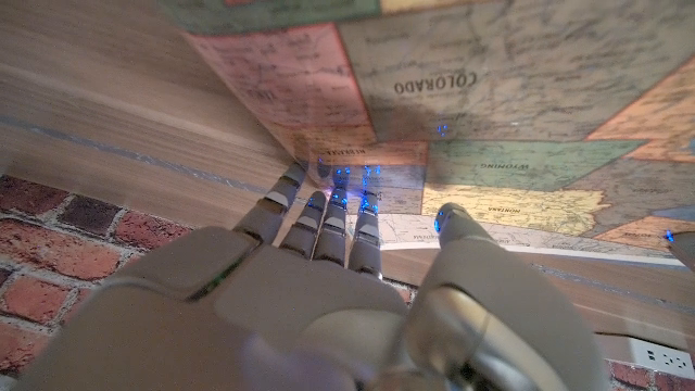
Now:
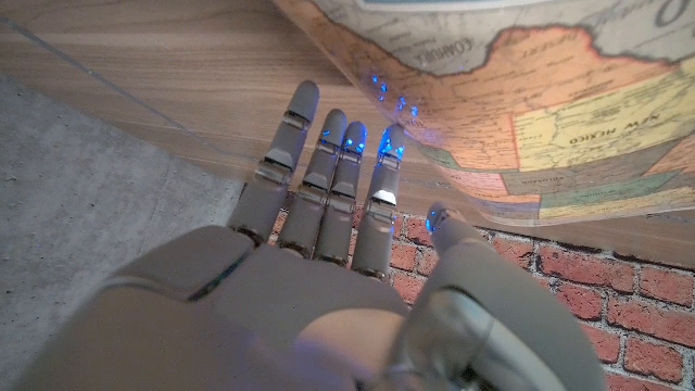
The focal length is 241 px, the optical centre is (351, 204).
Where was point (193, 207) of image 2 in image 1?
out of view
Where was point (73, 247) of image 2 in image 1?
out of view
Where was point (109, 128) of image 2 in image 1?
out of view
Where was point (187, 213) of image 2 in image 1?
out of view
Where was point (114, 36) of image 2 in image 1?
out of view
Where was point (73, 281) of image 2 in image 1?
out of view
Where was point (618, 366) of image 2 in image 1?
out of view
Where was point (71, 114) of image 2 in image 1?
out of view
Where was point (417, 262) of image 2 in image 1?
hidden
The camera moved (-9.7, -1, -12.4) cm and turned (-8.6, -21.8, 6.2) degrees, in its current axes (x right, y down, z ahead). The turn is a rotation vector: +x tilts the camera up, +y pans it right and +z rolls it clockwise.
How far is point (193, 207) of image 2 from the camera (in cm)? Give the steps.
Match in image 1: out of view, so can't triangulate
Estimated depth ≈ 69.2 cm
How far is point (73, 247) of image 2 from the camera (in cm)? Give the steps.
Match in image 1: out of view, so can't triangulate
Estimated depth ≈ 46.4 cm
